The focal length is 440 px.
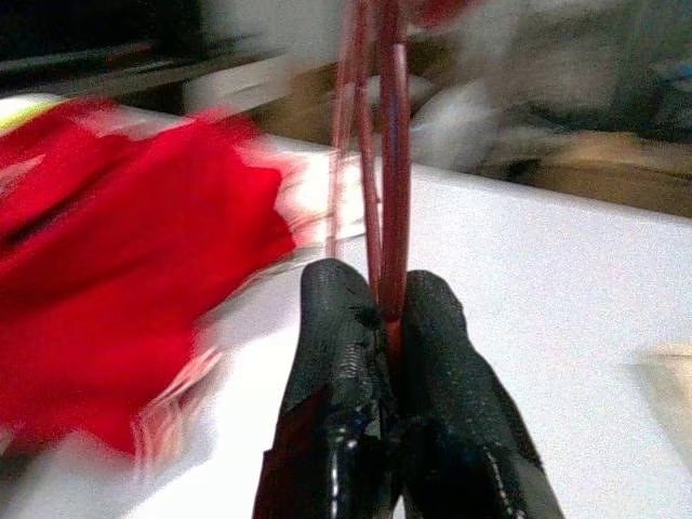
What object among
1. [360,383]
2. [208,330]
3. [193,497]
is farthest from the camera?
[208,330]

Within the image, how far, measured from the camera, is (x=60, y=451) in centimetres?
21.4

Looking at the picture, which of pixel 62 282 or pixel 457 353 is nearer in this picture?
pixel 457 353

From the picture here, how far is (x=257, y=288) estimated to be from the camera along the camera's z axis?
1.084ft

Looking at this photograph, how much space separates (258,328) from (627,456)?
223mm

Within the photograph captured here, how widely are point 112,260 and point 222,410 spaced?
0.109 m

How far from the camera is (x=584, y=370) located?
0.275 metres

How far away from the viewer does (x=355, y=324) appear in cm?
7.2

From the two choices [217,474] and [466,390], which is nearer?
[466,390]

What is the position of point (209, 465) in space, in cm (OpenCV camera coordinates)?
(-6.7, 10.0, 21.5)

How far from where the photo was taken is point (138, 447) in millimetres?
216

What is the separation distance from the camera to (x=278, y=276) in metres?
0.343

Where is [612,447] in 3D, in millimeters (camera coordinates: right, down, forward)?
(142, 98, 232)

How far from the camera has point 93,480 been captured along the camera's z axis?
8.09 inches

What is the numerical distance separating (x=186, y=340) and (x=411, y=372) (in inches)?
8.97

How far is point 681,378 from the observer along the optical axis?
26.4 cm

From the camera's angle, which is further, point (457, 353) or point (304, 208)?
point (304, 208)

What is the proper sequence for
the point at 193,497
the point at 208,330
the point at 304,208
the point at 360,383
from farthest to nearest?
the point at 304,208, the point at 208,330, the point at 193,497, the point at 360,383

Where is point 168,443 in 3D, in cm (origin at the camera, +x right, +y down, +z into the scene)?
(-9.0, 9.2, 22.1)

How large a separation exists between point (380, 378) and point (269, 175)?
32.0cm

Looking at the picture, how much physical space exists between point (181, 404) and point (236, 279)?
0.110 meters

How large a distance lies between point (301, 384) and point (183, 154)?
271mm

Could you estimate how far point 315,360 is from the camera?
6.6 cm
